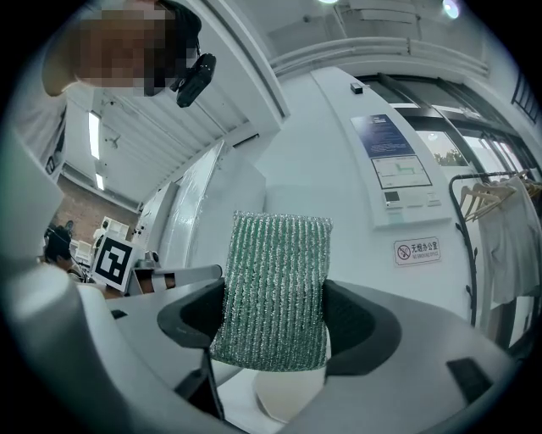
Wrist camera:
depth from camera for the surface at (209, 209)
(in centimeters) 45 centimeters
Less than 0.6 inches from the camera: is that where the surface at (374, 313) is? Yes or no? no
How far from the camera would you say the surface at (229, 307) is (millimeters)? 71 millimeters
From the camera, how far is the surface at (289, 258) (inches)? 3 inches
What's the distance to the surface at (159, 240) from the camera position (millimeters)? 603 millimeters
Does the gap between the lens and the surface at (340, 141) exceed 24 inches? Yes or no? yes
